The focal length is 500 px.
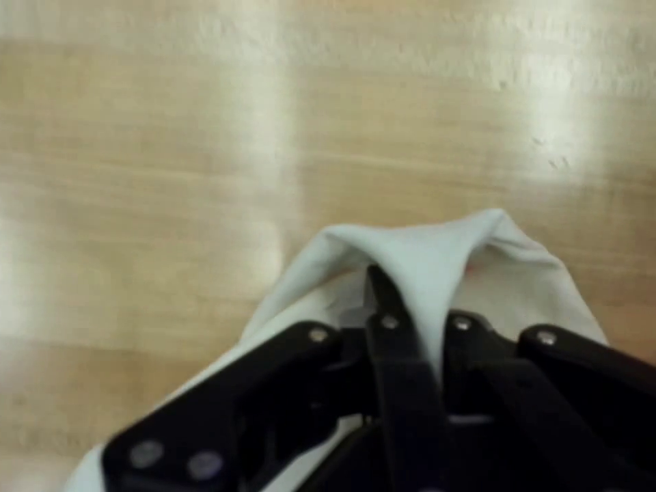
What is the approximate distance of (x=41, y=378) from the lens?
228 mm

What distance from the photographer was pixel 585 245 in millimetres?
219

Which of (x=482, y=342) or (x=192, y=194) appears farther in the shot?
(x=192, y=194)

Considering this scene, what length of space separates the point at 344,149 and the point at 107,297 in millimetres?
125

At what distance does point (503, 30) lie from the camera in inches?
8.25

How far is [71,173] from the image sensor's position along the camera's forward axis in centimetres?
21.9

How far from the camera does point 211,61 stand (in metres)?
0.212

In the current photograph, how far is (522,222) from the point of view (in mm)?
218

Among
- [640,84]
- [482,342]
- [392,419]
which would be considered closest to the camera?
[392,419]

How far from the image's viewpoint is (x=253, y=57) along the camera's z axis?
21.2cm

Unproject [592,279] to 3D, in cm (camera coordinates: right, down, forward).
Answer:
(11.3, 1.5, 22.0)

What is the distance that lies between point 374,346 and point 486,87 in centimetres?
14.3

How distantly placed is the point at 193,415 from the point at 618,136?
205mm

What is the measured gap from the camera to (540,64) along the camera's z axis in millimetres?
211

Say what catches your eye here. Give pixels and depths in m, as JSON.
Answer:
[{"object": "cloth", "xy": [419, 262], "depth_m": 0.147}]

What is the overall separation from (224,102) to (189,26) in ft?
0.114

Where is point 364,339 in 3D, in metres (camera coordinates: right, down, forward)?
(0.009, 0.024, 0.127)

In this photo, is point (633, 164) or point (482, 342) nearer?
point (482, 342)
